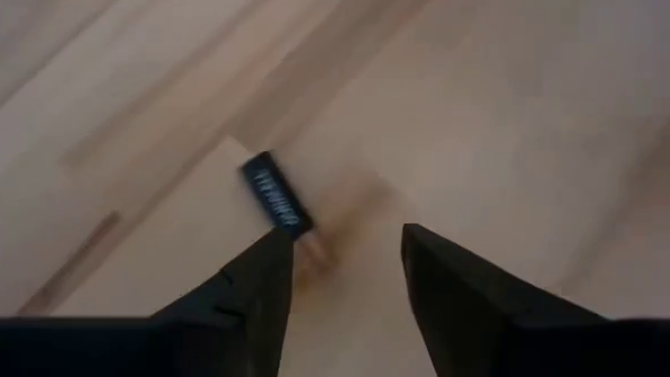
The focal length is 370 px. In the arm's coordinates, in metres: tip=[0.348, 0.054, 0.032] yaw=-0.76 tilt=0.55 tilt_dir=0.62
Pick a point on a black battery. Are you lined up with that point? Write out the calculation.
Black battery: pixel (276, 194)
Going straight down, the gripper lands at: (329, 242)
Offset right in the picture ~ -0.020 m
Offset up in the picture ~ 0.015 m
Picture right, in the arm's axes = (cos(yaw), sin(yaw)) = (cos(-0.76), sin(-0.76)) = (0.725, -0.689)
Picture up, in the arm's axes = (-sin(yaw), cos(yaw)) = (0.689, 0.725)
Move = offset right * picture right + offset up * picture up = -0.020 * (0.725, -0.689) + 0.015 * (0.689, 0.725) = (-0.004, 0.025) m
Goal = tip + move = (0.348, 0.054) + (-0.004, 0.025) = (0.344, 0.079) m
Distance to move = sqrt((-0.004)**2 + 0.025**2) = 0.025 m
Lined up (within 0.02 m)? 0.025 >= 0.02, so no
